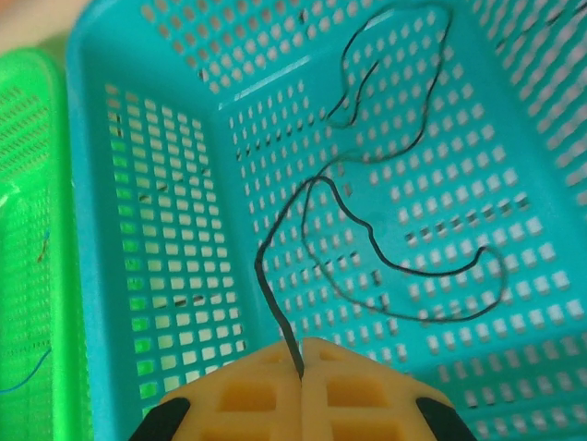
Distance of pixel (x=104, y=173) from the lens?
20.1 cm
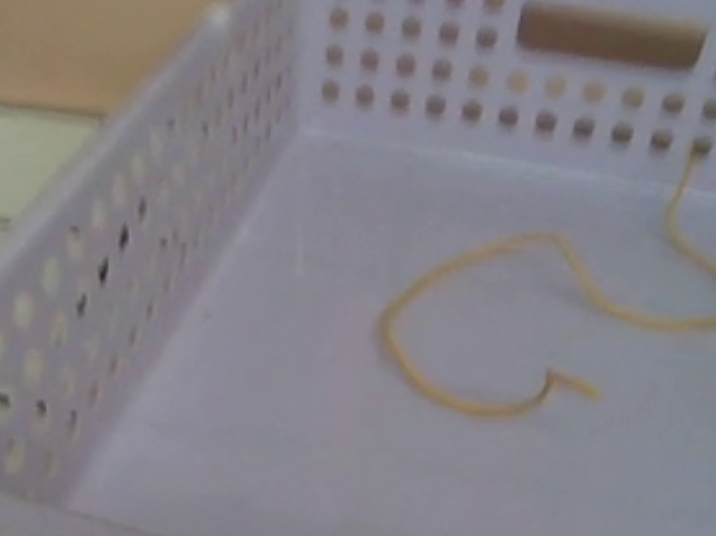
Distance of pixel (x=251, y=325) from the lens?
33.2 cm
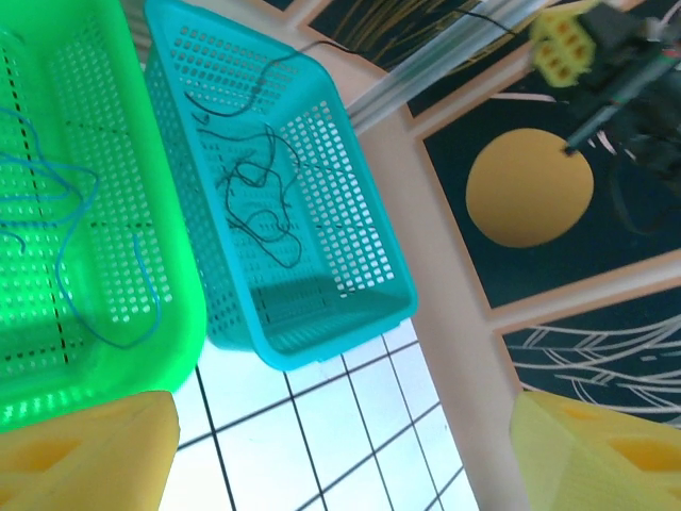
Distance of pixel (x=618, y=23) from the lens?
29.2 cm
